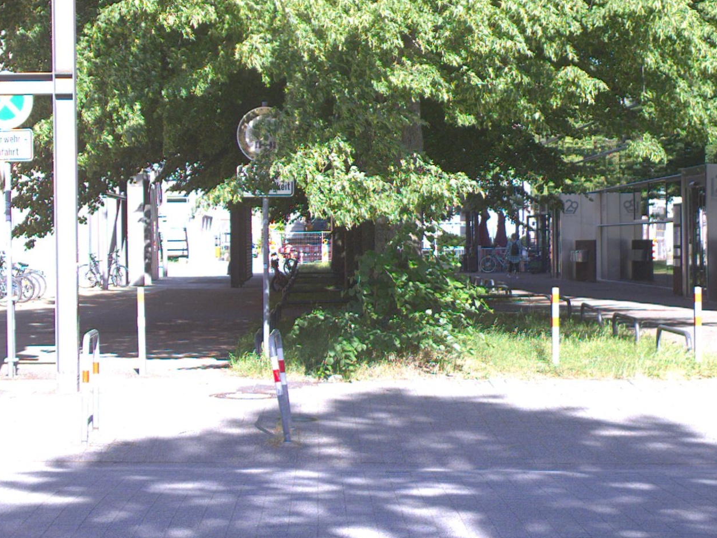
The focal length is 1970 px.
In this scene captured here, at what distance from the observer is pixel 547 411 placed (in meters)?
17.7

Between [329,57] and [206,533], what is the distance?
25.4 ft

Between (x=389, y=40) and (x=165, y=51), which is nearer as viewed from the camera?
(x=389, y=40)

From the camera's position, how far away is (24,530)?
1071 centimetres

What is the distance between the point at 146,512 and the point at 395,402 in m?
7.18

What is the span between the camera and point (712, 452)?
15.2m

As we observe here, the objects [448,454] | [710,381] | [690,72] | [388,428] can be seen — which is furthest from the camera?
[690,72]

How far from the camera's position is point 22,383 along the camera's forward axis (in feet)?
65.7

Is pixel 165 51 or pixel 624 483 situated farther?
pixel 165 51

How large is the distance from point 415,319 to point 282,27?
3.72 m

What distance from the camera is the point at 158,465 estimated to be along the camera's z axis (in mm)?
14508

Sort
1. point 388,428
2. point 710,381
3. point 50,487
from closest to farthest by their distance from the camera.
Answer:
1. point 50,487
2. point 388,428
3. point 710,381

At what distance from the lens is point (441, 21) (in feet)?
58.4

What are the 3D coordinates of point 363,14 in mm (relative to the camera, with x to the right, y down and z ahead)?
(46, -2270, 17640)

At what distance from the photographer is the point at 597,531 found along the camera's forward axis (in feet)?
35.7

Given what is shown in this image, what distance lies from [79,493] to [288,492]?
4.34 ft

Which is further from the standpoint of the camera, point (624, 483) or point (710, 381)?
point (710, 381)

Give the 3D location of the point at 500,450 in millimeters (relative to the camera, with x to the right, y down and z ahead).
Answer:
(1102, 1393, 15274)

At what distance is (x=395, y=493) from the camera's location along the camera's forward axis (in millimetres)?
12696

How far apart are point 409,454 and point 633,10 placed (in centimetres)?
668

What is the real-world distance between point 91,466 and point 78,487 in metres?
1.71

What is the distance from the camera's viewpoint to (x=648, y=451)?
15.2 meters

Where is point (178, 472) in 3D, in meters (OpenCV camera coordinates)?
(-1.28, 1.43, 14.04)
